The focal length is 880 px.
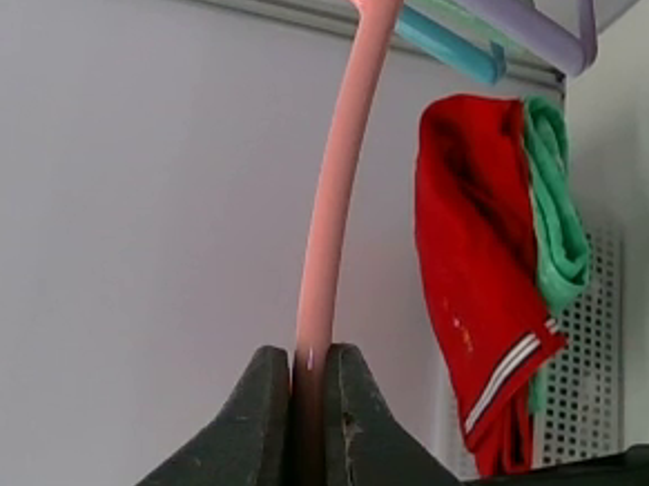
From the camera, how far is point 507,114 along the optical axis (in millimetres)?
752

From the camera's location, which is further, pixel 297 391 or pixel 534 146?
pixel 534 146

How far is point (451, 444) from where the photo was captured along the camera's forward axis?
3.250 feet

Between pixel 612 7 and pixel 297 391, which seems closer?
pixel 297 391

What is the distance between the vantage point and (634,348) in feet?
2.69

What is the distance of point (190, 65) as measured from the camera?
1038 mm

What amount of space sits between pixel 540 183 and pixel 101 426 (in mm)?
515

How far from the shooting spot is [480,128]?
0.76m

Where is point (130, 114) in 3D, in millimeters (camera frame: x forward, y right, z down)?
(1005, -223, -148)

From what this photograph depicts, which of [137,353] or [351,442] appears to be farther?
[137,353]

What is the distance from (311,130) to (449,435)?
1.296ft

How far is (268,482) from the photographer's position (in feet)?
0.28

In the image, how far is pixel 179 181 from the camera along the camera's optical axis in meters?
1.00

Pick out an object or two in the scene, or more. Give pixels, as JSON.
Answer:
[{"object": "hanger", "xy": [324, 201]}]

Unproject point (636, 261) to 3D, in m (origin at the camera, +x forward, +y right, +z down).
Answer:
(0.845, 0.303, 0.018)

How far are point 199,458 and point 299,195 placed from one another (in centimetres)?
95.0

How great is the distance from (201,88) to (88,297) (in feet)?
0.92

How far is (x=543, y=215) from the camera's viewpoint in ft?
2.42
